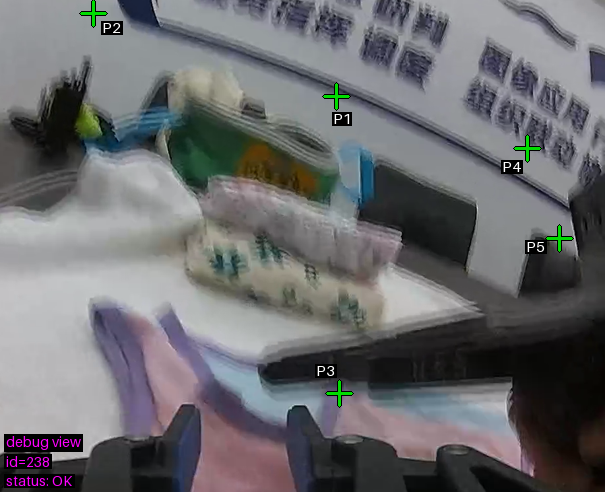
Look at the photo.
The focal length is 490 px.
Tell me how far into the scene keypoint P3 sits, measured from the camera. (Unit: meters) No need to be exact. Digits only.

0.3

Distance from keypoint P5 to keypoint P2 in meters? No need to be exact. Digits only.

3.2

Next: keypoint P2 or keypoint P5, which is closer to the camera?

keypoint P2

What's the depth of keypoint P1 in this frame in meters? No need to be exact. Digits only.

2.7

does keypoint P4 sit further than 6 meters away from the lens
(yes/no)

No.

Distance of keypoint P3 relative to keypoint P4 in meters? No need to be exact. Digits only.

3.0

